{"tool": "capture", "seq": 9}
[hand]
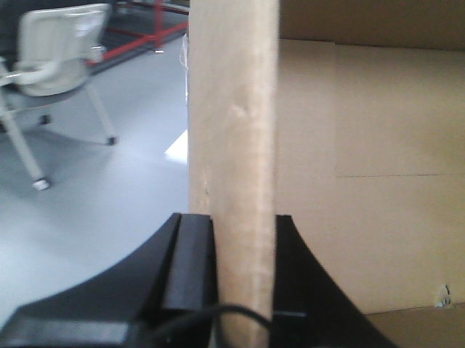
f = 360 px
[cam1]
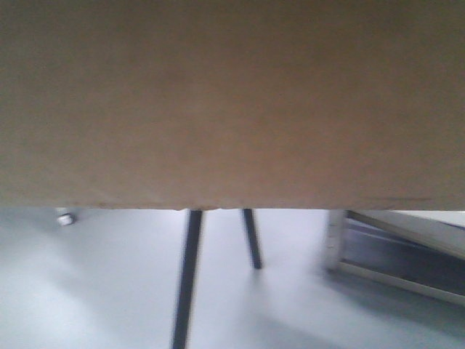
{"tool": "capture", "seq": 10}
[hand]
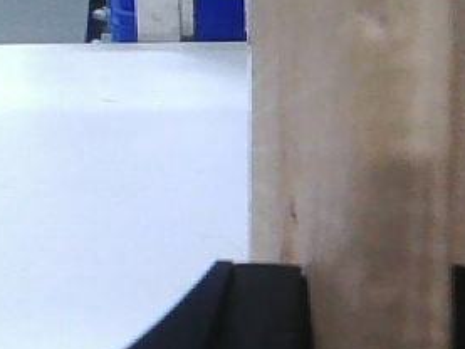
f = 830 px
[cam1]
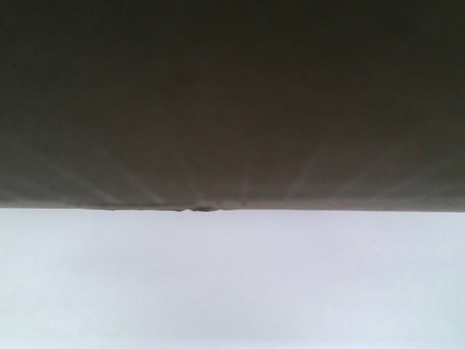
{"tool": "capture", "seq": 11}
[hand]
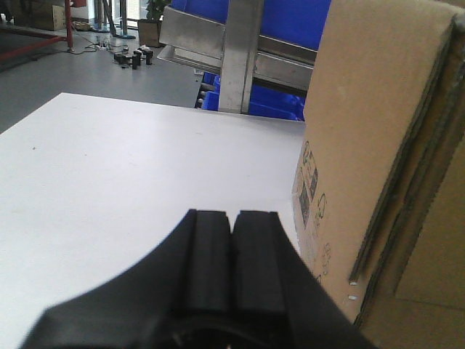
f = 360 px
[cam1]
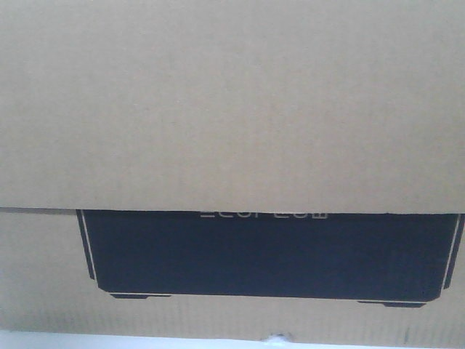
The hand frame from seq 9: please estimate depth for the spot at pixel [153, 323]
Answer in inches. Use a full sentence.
The depth at the spot at pixel [153, 323] is 2.8 inches.

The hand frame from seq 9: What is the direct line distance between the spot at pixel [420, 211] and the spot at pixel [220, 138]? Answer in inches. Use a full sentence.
From the spot at pixel [420, 211] to the spot at pixel [220, 138] it is 12.5 inches.

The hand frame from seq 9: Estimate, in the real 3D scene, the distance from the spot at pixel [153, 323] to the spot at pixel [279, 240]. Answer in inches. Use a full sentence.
A straight line from the spot at pixel [153, 323] to the spot at pixel [279, 240] would be 1.6 inches long.

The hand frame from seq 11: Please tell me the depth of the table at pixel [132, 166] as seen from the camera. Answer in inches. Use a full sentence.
The depth at the table at pixel [132, 166] is 19.4 inches.

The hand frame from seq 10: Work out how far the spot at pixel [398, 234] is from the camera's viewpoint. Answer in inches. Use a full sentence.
The spot at pixel [398, 234] is at a depth of 3.1 inches.

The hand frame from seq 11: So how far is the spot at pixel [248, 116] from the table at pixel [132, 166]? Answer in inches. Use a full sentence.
The spot at pixel [248, 116] and the table at pixel [132, 166] sit about 12.1 inches from each other.

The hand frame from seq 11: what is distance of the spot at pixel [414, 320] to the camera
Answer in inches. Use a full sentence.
Relative to the camera, the spot at pixel [414, 320] sits at a depth of 7.5 inches.

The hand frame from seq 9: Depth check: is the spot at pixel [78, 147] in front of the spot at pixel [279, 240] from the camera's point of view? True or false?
false

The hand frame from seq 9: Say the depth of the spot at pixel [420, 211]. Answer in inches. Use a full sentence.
Looking through the camera, the spot at pixel [420, 211] is about 14.0 inches away.

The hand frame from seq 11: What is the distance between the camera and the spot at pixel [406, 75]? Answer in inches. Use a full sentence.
The distance from the camera to the spot at pixel [406, 75] is 6.3 inches.

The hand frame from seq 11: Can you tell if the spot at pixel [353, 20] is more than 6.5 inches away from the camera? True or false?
true

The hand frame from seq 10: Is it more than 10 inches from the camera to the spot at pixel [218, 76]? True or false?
true

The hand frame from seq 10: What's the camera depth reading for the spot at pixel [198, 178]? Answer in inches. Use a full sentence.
The estimated depth of the spot at pixel [198, 178] from the camera is 26.1 inches.

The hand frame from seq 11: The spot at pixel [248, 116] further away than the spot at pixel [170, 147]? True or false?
true

